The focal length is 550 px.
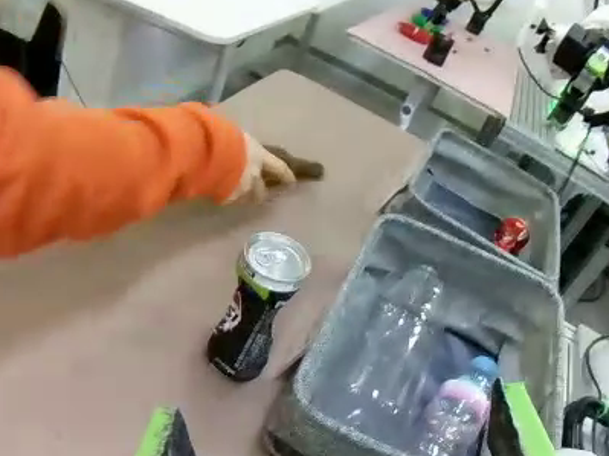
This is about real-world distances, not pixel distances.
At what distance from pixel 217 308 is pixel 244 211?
6.51 inches

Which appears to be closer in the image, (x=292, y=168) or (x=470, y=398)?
(x=470, y=398)

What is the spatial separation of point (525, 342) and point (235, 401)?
0.336 meters

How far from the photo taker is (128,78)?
1.970 meters

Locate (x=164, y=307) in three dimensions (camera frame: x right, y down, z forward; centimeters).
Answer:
(-13.3, 7.4, 51.0)

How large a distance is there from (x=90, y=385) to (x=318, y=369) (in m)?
0.188

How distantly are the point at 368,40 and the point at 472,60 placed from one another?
527 millimetres

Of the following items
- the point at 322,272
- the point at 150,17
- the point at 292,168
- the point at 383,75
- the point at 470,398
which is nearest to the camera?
the point at 470,398

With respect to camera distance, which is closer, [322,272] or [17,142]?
[17,142]

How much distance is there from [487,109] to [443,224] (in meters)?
1.184

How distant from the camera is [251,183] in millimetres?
620

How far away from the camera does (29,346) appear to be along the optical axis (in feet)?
1.388

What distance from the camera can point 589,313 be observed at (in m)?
2.347

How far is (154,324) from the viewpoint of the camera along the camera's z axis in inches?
19.36

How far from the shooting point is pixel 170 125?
1.585 feet

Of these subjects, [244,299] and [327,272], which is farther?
[327,272]

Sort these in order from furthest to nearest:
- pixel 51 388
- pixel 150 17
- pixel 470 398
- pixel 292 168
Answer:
pixel 150 17 → pixel 292 168 → pixel 470 398 → pixel 51 388

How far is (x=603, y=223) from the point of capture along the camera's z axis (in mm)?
1994

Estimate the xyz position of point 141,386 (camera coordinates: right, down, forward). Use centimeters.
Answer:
(-13.7, 13.2, 43.8)

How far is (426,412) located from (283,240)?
20.5 centimetres

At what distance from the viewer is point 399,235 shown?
59.5 cm

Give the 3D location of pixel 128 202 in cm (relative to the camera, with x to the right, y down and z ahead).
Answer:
(-14.6, -2.3, 44.6)

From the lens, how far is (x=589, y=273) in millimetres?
1843
